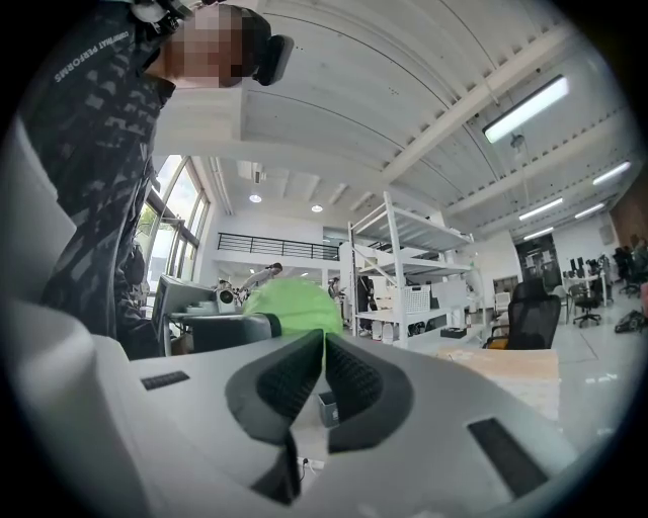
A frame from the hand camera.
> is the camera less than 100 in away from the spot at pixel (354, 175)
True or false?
true
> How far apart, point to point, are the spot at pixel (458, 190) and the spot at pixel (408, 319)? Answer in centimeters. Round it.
About 286 cm, straight-line.
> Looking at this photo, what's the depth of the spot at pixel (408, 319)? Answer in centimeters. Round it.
Somewhere near 93 cm.
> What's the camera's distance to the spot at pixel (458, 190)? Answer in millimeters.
That's 2208 mm.
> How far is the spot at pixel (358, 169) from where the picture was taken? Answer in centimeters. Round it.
The spot at pixel (358, 169) sits about 186 cm away.
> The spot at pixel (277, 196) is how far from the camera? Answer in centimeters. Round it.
It's 608 cm away.
